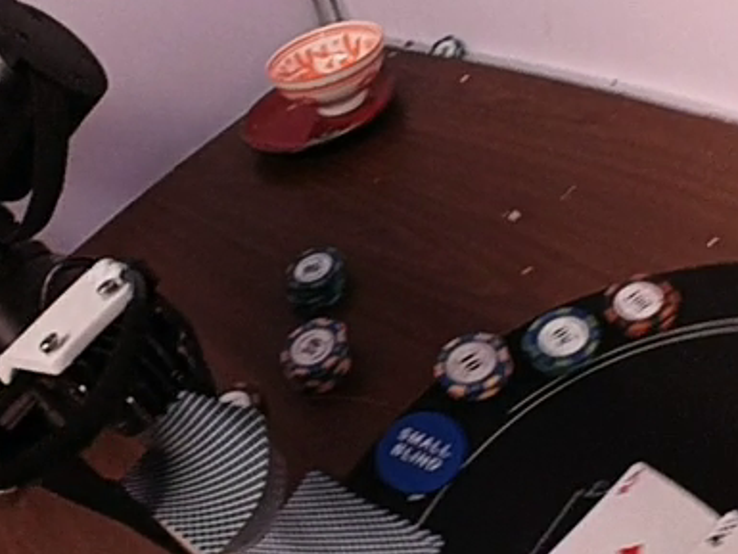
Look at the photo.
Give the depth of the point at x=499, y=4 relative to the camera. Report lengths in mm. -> 595
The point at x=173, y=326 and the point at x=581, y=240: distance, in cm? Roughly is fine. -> 30
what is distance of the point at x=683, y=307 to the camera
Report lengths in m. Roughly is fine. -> 0.34
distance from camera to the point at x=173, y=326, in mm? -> 181
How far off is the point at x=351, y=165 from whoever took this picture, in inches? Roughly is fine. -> 22
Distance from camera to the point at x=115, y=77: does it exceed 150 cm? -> no
